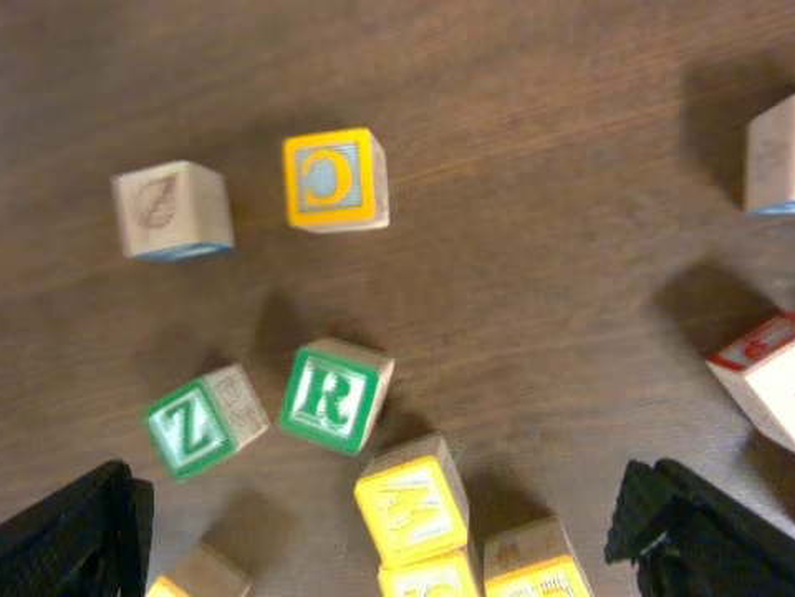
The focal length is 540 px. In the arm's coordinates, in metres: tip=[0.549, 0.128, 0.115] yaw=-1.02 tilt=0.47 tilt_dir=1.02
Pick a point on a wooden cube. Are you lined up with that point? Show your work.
Wooden cube: pixel (411, 496)
Spot straight below the gripper: (426, 383)
Error right in the picture ~ -0.002 m
Error up in the picture ~ -0.033 m
Picture right, in the arm's axes = (cos(yaw), sin(yaw)) = (cos(-1.02), sin(-1.02)) = (0.523, -0.852)
Picture up, in the arm's axes = (-sin(yaw), cos(yaw)) = (0.852, 0.523)
Move = error right * picture right + error up * picture up = -0.002 * (0.523, -0.852) + (-0.033) * (0.852, 0.523) = (-0.029, -0.016) m
Target = tip + move = (0.549, 0.128) + (-0.029, -0.016) = (0.520, 0.112) m
Length of the move = sqrt((-0.029)**2 + (-0.016)**2) = 0.033 m
Lined up (within 0.02 m)? 0.033 >= 0.02, so no
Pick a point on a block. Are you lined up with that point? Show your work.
Block: pixel (340, 372)
Spot straight below the gripper: (426, 383)
Error right in the picture ~ -0.026 m
Error up in the picture ~ 0.008 m
Picture right, in the arm's axes = (cos(yaw), sin(yaw)) = (cos(-1.02), sin(-1.02)) = (0.523, -0.852)
Picture up, in the arm's axes = (-sin(yaw), cos(yaw)) = (0.852, 0.523)
Move = error right * picture right + error up * picture up = -0.026 * (0.523, -0.852) + 0.008 * (0.852, 0.523) = (-0.007, 0.026) m
Target = tip + move = (0.549, 0.128) + (-0.007, 0.026) = (0.542, 0.154) m
Length of the move = sqrt((-0.007)**2 + 0.026**2) = 0.027 m
Lined up (within 0.02 m)? 0.027 >= 0.02, so no
